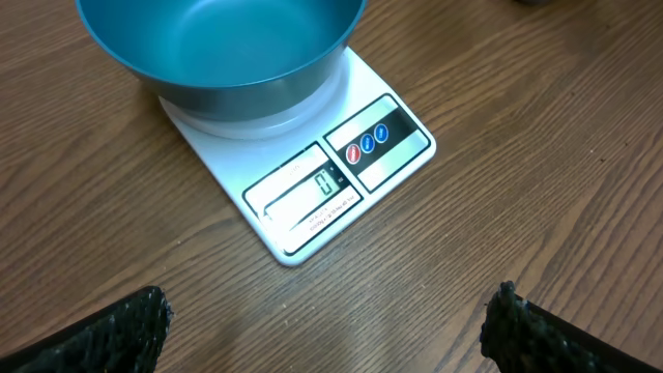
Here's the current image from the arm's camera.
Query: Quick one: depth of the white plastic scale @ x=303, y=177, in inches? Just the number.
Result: 9.5
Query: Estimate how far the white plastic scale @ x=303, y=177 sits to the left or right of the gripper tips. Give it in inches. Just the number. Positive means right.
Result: -0.8
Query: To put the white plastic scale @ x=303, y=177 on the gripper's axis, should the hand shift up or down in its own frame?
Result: down
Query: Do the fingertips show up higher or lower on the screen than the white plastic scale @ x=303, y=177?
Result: lower
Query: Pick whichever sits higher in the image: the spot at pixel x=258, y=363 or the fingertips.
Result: the fingertips
